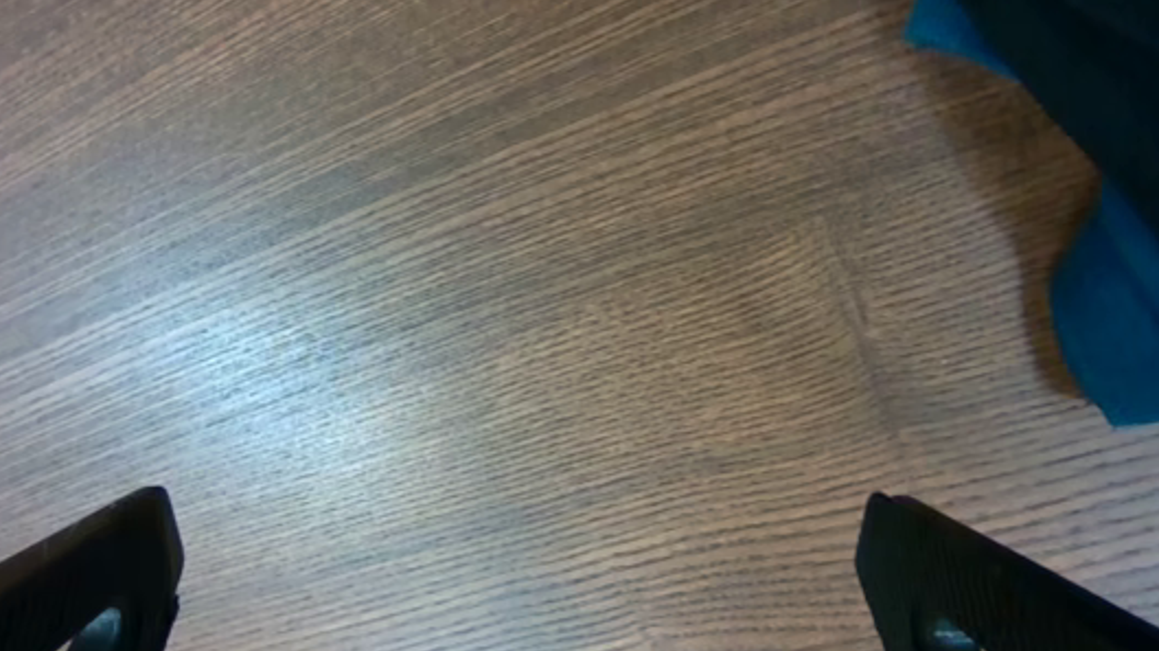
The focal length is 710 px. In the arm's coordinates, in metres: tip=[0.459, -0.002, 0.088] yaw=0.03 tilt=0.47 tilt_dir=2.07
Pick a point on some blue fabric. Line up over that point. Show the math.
Blue fabric: at (1151, 356)
Where the gripper would land: (618, 390)
Gap right in the image ≈ 0.114 m
Gap up in the image ≈ 0.016 m
Image right, in the arm's axes = (cos(yaw), sin(yaw)) = (cos(0.03), sin(0.03)) = (1.000, 0.030)
Image up, in the arm's axes = (-sin(yaw), cos(yaw)) = (-0.030, 1.000)
Move = gap right · image right + gap up · image up = 0.114 · (1.000, 0.030) + 0.016 · (-0.030, 1.000) = (0.114, 0.019) m
Target = tip + move = (0.459, -0.002) + (0.114, 0.019) = (0.573, 0.017) m
Length of the move = √(0.114² + 0.019²) = 0.116 m
Already lined up (within 0.02 m)? 0.116 ≥ 0.02, so no
